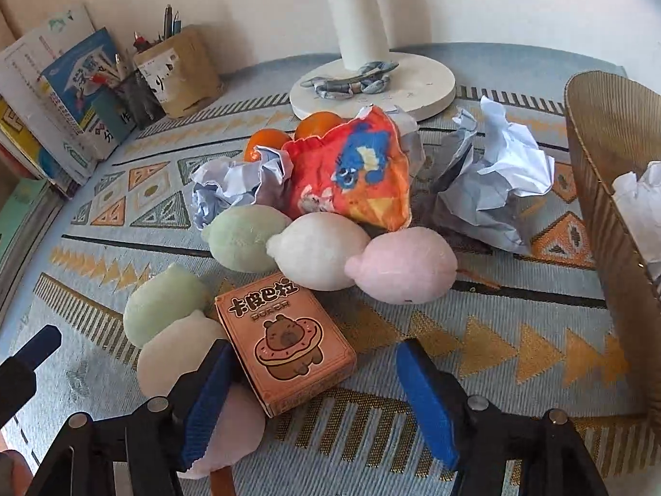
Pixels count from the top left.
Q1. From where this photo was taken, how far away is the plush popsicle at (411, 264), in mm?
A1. 94 mm, roughly.

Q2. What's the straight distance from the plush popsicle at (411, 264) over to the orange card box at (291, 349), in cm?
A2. 5.6 cm or so.

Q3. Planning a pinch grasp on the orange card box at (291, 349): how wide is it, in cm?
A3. About 4.0 cm, judging by the image.

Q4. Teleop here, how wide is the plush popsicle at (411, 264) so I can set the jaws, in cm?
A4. 2.5 cm or so.

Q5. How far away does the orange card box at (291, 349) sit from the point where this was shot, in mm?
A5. The camera is 113 mm from the orange card box at (291, 349).

